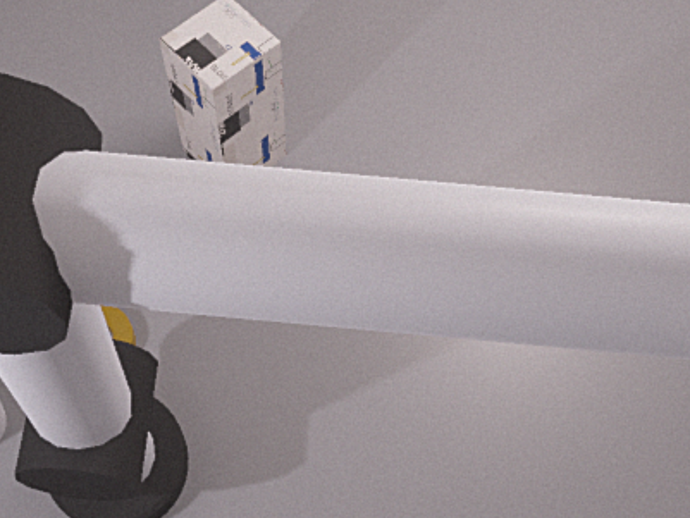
the box at x=226, y=86 range from camera: 82 cm
the point at x=274, y=62 distance from viewpoint: 85 cm
front-most of the point at x=418, y=358, the point at x=129, y=436: The point at x=129, y=436
the point at x=198, y=52 depth (from camera): 82 cm
the box at x=226, y=86 ↔ the point at x=277, y=133 distance: 13 cm
range to the point at x=12, y=121: 42 cm
distance from the point at x=418, y=358 to the point at x=12, y=121: 54 cm
